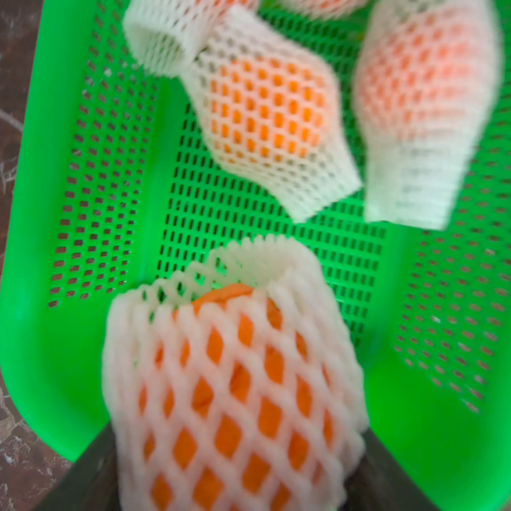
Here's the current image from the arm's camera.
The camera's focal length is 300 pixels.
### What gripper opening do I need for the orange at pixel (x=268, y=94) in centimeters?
6.5

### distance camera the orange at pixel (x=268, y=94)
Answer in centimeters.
16.0

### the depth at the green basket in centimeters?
16.7

